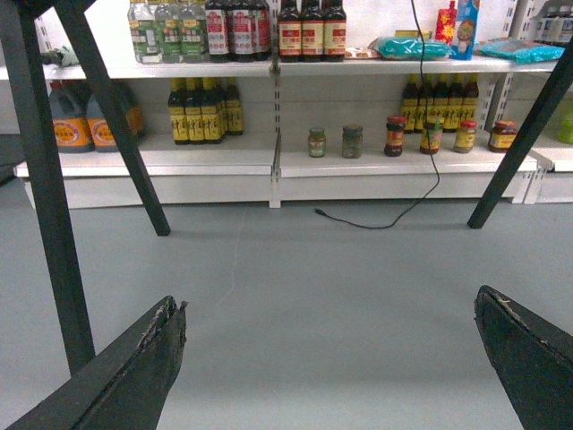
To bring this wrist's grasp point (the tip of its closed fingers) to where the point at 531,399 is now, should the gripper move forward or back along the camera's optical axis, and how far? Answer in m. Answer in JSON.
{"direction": "back", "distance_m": 0.019}

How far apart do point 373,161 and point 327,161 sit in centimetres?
16.7

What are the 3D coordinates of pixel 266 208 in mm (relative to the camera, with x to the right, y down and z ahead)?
(-94, -47, 1351)

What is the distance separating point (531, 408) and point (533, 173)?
4.884 ft

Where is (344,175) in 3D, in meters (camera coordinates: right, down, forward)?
(0.185, -0.161, 1.273)

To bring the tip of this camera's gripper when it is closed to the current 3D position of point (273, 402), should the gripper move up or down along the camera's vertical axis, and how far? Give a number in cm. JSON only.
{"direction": "down", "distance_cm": 32.9}

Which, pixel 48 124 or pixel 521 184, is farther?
pixel 521 184

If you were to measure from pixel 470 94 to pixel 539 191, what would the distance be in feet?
1.556

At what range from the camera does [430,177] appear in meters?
1.283

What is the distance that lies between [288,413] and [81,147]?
1211 millimetres

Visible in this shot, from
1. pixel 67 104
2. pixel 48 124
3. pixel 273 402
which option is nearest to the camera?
pixel 48 124

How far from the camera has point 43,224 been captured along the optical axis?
61.0 centimetres

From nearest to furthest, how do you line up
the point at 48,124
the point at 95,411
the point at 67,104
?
the point at 95,411
the point at 48,124
the point at 67,104

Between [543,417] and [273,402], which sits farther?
[273,402]

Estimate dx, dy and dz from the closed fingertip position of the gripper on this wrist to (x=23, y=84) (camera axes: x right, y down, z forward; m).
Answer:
(-0.403, -0.223, 0.431)

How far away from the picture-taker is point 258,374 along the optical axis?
74.6 cm

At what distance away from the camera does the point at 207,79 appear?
1359mm

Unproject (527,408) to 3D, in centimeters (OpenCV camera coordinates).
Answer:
(5.5, 4.3, 8.2)

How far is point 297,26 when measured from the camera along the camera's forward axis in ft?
3.661

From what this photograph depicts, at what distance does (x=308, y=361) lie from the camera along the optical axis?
0.773 metres

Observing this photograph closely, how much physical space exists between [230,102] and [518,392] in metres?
1.517

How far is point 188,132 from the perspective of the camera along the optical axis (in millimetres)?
1415

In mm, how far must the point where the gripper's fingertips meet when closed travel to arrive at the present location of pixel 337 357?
740

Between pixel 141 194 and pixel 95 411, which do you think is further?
pixel 141 194

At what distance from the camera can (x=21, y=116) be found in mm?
548

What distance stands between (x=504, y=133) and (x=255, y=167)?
909 mm

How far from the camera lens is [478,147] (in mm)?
1397
